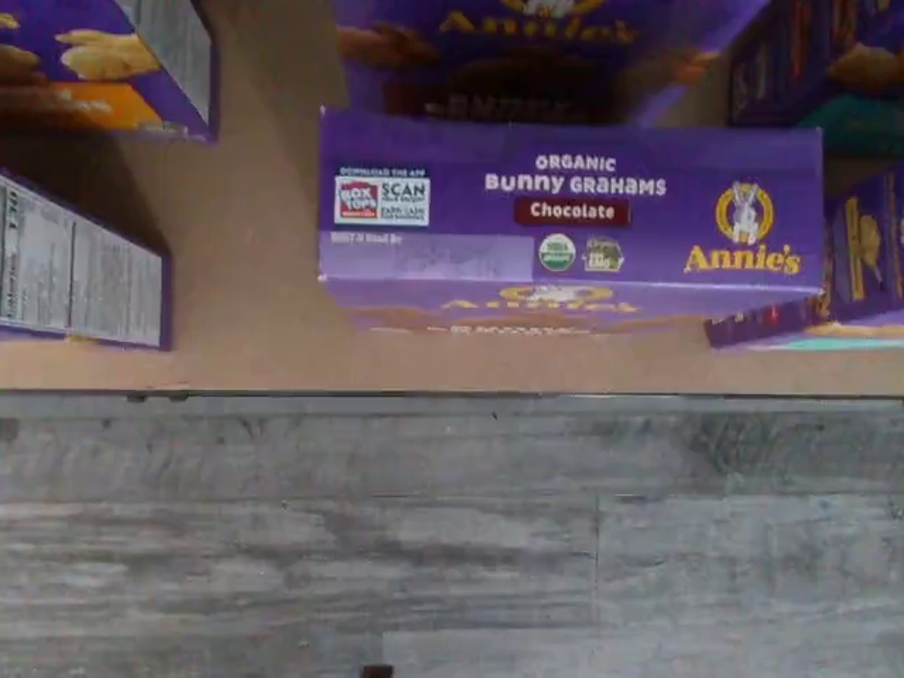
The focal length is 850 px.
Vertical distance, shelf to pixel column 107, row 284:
0.093 m
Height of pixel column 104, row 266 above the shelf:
0.097 m
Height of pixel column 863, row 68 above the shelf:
0.107 m
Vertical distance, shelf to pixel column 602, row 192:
0.204 m
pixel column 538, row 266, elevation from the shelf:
0.202 m
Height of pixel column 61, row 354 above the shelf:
0.000 m
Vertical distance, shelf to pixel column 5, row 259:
0.177 m
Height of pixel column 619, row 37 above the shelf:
0.139 m
